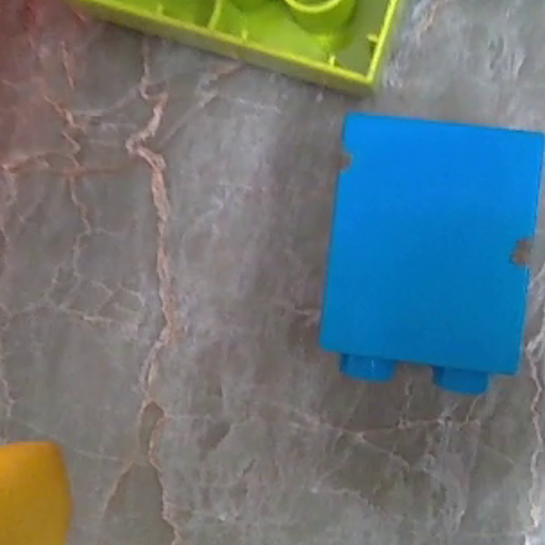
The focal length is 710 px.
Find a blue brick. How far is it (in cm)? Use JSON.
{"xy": [431, 243], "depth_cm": 11.1}
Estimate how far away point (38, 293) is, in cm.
15.1
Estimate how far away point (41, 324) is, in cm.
15.1
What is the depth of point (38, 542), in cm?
9.3
